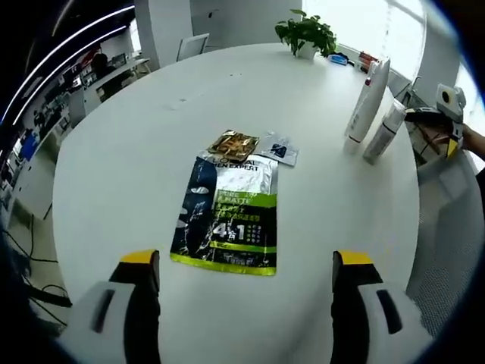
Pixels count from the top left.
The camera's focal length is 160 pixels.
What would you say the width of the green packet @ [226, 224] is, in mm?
about 115 millimetres

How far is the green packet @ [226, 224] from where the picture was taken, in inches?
about 7.0 inches

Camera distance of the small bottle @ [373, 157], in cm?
about 21.7 centimetres

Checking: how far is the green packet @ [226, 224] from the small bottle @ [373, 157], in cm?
about 26.9 centimetres

